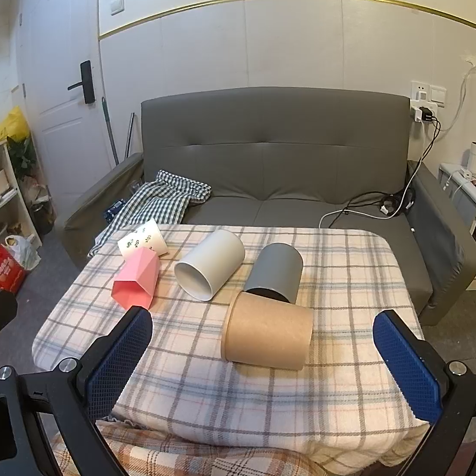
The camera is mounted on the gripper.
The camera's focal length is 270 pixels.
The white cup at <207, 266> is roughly 0.066 metres across.
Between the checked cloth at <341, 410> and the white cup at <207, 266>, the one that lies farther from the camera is the white cup.
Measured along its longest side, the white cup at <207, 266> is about 0.117 metres.
